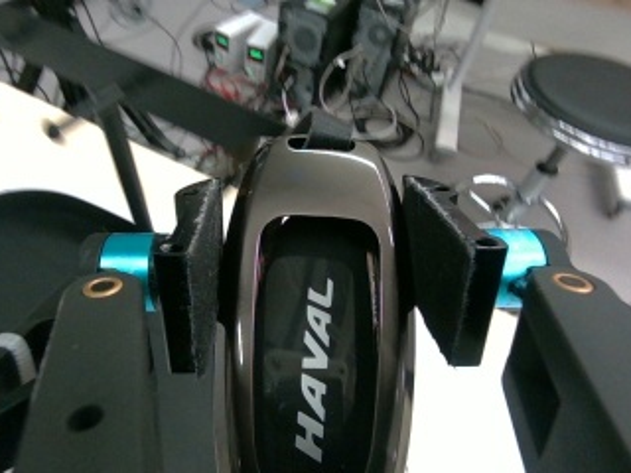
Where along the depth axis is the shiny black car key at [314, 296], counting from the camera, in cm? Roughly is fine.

It's 9 centimetres away.

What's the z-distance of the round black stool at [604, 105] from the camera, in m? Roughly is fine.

0.82 metres.

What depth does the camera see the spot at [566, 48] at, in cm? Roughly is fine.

Around 151 centimetres.

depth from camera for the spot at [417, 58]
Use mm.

The depth is 1794 millimetres.

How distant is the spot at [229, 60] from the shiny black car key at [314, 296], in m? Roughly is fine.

Close to 1.64 metres.

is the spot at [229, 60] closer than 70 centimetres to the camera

No.

